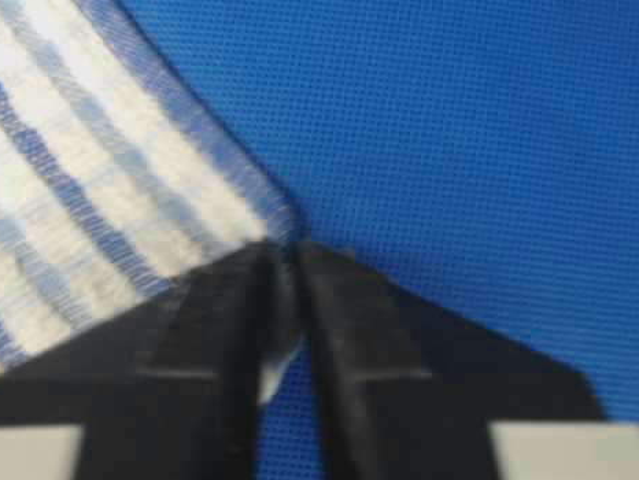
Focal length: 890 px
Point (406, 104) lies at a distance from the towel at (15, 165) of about 3 in.
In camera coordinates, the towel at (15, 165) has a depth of 6 in.
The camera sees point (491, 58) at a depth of 7 in.
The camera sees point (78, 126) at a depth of 6 in.
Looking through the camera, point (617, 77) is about 7 in away.
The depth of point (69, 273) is 6 in.
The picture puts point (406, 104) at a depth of 7 in.
